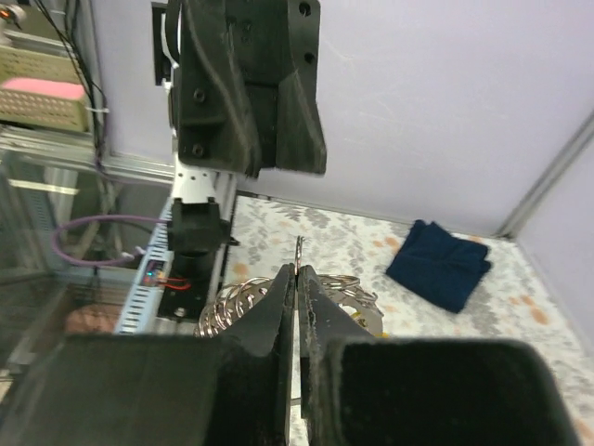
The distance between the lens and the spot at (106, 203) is 0.707 metres.
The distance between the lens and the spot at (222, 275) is 0.631 metres.
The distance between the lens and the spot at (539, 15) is 0.644 metres.
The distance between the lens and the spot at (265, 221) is 0.761 metres.
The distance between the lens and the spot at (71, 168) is 0.759 metres.
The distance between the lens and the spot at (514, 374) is 0.032 metres.
